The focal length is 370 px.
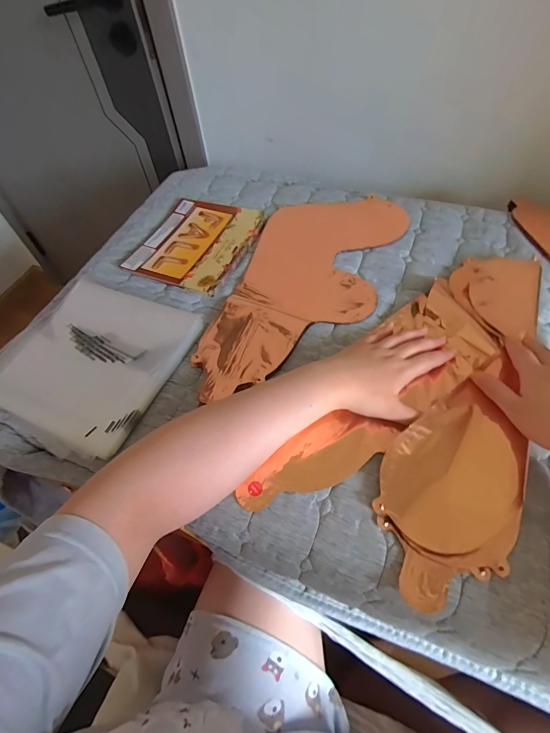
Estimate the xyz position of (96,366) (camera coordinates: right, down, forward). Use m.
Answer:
(-0.228, 0.000, 0.466)

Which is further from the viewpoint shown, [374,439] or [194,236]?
[194,236]

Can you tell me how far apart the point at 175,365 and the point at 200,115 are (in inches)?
28.13

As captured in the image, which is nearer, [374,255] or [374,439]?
[374,439]

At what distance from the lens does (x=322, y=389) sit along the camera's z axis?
0.376 meters

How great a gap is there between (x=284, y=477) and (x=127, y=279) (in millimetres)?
387

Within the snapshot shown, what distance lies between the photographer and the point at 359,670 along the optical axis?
70.8 cm

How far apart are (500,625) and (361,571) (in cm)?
11.6

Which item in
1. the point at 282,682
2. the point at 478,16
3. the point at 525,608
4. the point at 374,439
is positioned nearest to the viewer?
the point at 525,608

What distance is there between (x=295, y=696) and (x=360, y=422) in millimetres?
349

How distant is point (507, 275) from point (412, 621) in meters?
0.434

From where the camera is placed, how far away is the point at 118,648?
565 millimetres

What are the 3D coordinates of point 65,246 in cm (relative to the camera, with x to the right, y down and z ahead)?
(-83.9, -47.9, 146.2)

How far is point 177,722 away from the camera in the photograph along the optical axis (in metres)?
0.267

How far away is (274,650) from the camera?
453mm

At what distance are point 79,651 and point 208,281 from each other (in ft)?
1.417

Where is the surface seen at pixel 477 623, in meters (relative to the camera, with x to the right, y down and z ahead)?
(0.172, 0.218, 0.310)

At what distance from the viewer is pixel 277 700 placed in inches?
17.05

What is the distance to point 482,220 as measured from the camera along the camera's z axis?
57.8 cm

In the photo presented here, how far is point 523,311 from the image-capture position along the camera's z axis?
46.6cm

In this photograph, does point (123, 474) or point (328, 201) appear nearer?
point (123, 474)

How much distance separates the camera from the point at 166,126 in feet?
2.909

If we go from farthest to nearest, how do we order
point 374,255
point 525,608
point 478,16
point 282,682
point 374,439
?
1. point 478,16
2. point 374,255
3. point 282,682
4. point 374,439
5. point 525,608
